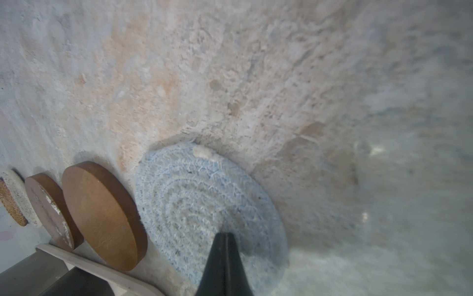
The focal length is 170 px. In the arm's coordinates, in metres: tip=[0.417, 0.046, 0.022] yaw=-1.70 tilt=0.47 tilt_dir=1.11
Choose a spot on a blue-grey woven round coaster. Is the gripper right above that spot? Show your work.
Blue-grey woven round coaster: at (189, 195)
Going straight down, the gripper lands at: (227, 232)
Gap right in the picture ≈ -0.022 m
Gap up in the picture ≈ 0.022 m
Picture right, in the arm's axes = (cos(yaw), sin(yaw)) = (cos(-1.70), sin(-1.70)) = (-0.129, -0.992)
Picture up, in the arm's axes = (-sin(yaw), cos(yaw)) = (0.992, -0.129)
Move = gap right × picture right + gap up × picture up = -0.022 × (-0.129, -0.992) + 0.022 × (0.992, -0.129) = (0.025, 0.019) m
Target = tip + move = (0.417, 0.046) + (0.025, 0.019) = (0.442, 0.065) m
Distance to move = √(0.025² + 0.019²) = 0.031 m
Lined up (within 0.02 m)? 0.031 ≥ 0.02, so no
